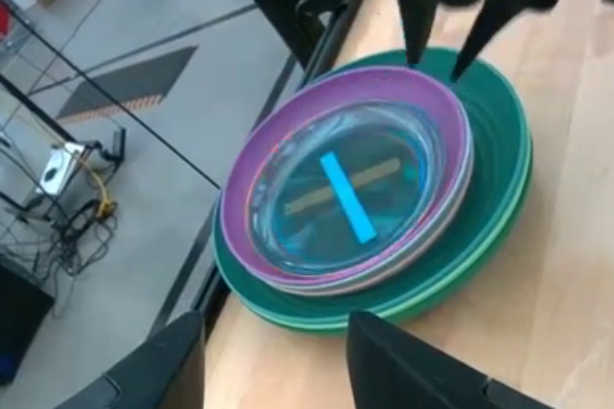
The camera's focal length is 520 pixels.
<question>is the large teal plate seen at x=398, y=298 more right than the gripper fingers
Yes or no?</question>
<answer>yes</answer>
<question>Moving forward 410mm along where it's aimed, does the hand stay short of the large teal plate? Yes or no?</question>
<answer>no</answer>
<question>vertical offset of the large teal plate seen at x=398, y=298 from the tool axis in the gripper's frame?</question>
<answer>82mm down</answer>
